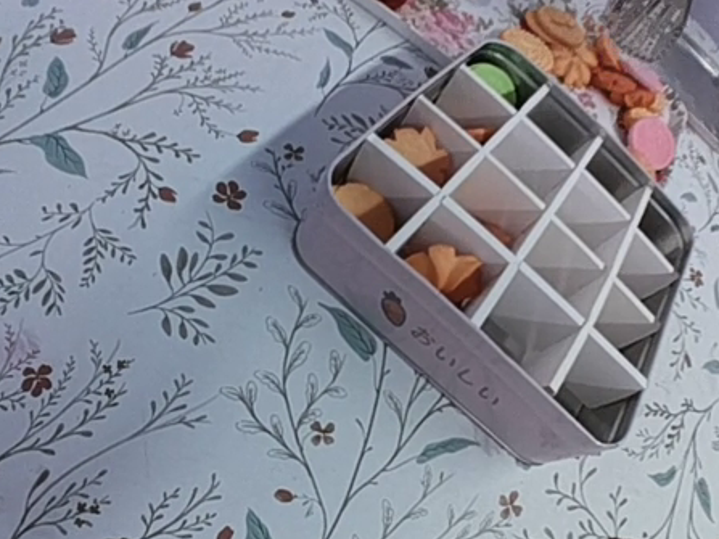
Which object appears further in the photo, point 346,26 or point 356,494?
point 346,26

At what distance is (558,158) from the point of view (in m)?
0.292

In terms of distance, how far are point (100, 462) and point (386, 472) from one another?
0.126 m

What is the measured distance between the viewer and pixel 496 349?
0.214m

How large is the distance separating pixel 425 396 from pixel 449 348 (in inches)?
1.43

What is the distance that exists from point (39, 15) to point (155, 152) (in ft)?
0.441

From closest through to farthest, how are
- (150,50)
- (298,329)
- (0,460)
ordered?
(0,460) → (298,329) → (150,50)

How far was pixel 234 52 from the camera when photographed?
0.308 metres

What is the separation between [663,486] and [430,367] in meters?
0.180

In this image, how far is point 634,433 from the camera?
0.964ft

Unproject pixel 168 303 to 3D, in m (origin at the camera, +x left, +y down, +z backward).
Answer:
(0.086, 0.015, -0.236)

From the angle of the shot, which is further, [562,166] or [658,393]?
[658,393]

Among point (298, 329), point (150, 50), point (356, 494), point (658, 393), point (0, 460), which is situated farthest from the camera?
point (658, 393)

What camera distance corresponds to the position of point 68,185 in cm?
24.0

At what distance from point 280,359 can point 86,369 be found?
0.087 m

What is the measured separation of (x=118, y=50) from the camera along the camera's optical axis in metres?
0.282

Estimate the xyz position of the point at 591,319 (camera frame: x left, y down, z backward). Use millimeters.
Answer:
(-108, 22, -239)

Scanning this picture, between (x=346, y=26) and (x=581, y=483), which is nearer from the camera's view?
(x=581, y=483)

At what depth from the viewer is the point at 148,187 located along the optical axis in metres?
0.255

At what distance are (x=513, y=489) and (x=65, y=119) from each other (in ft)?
0.985

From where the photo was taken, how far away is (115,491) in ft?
0.641

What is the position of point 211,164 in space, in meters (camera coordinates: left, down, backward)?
(0.076, -0.054, -0.272)

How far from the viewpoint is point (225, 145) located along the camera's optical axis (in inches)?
11.00
